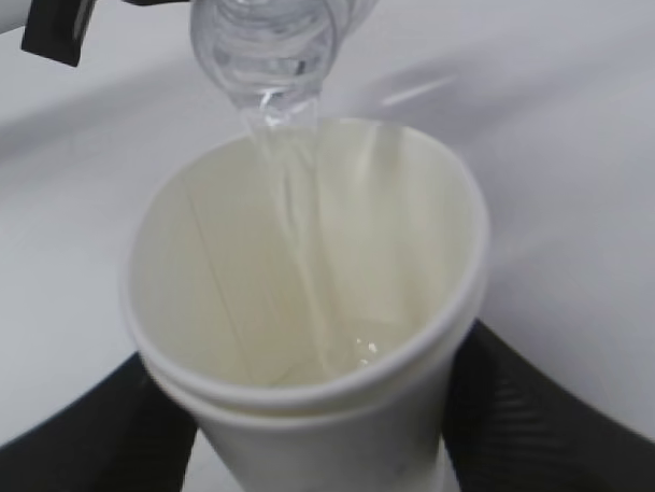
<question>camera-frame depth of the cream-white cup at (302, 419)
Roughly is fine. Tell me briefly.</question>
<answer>Roughly 81 mm.</answer>
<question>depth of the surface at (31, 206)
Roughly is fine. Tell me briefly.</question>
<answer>Roughly 309 mm.</answer>
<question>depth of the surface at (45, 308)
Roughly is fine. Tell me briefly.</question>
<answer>Roughly 243 mm.</answer>
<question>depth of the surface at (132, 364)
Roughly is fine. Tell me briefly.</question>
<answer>Roughly 93 mm.</answer>
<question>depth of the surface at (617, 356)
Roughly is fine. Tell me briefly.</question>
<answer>Roughly 168 mm.</answer>
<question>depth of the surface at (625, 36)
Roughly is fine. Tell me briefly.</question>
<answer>Roughly 304 mm.</answer>
